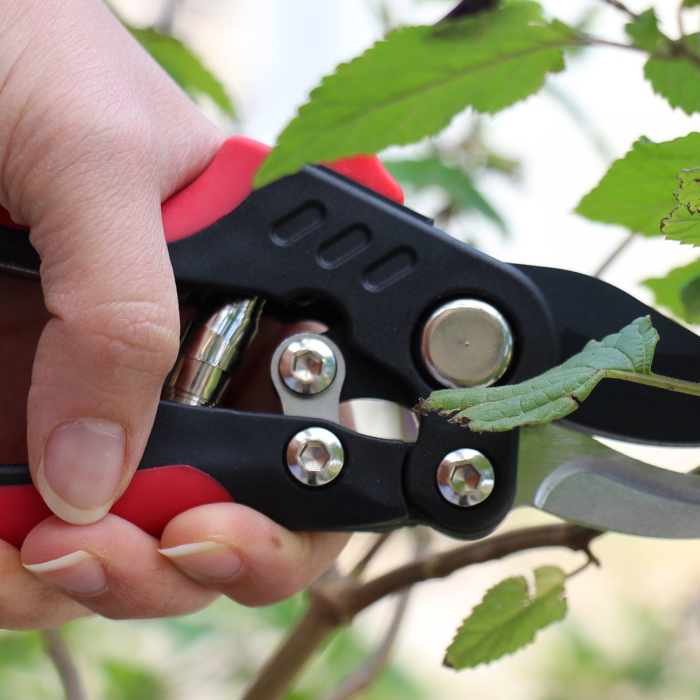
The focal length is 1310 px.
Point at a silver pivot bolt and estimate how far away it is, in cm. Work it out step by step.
Position in the image: (466, 344)
Endpoints: (420, 338), (514, 350)
Span in pixels = √((514 - 420)² + (350 - 338)²) = 95 px
Physical span ≈ 1.6 cm
Distance = focal length · physical span / span in pixels = 1310 · 1.6 / 95 = 22.1 cm
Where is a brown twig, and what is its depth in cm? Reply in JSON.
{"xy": [319, 627], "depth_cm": 22.6}
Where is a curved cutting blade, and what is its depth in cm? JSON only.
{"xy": [647, 491], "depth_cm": 20.7}
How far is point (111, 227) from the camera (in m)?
0.201
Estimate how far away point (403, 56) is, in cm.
14.4
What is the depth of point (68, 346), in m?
0.202
